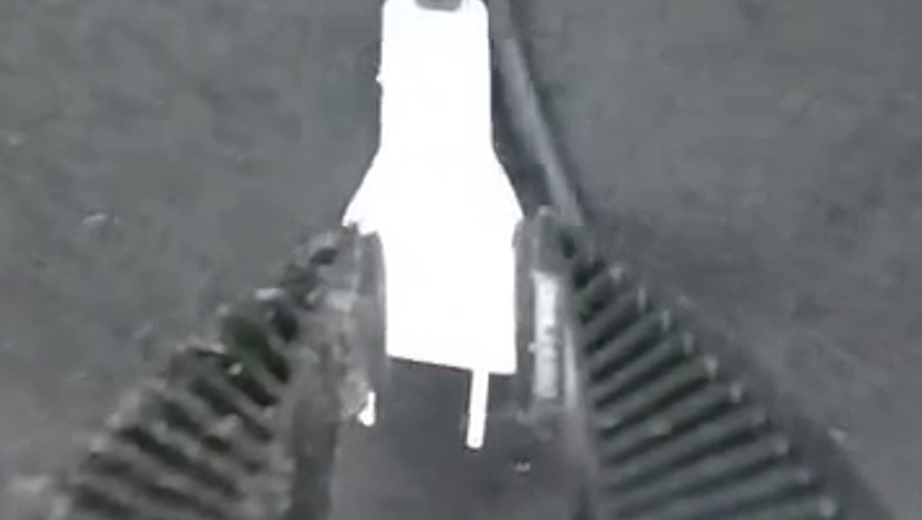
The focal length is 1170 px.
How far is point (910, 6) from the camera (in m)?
0.121
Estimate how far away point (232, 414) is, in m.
0.099
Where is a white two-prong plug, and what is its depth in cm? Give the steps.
Position in the image: (440, 201)
Edges: (346, 216), (517, 222)
Apparent size = √((517 − 346)² + (222 − 216)²) = 171 px
Actual size ≈ 1.8 cm
Depth = focal length × actual size ÷ apparent size = 1170 × 1.8 ÷ 171 = 12.3 cm
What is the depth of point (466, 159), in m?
0.121
